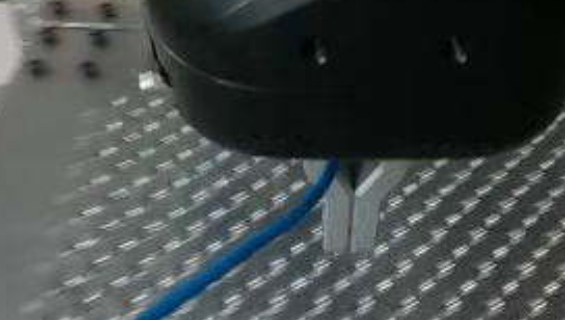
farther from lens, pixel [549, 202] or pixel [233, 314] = pixel [549, 202]
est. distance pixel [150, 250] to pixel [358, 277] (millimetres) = 98
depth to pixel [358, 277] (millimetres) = 290
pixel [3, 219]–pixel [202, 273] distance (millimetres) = 101
